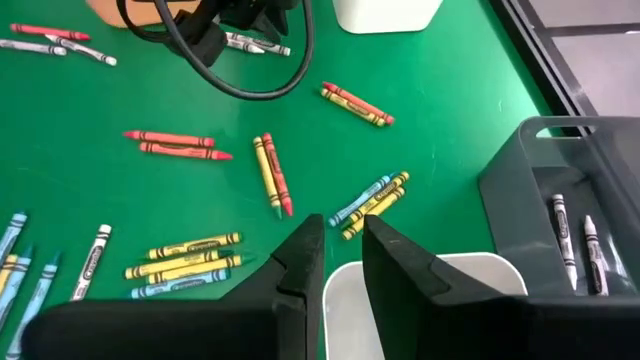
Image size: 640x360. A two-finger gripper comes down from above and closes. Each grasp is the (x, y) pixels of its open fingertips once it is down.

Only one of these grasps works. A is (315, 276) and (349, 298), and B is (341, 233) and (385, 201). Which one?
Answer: A

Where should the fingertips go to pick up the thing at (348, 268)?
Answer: [[329, 259], [347, 298]]

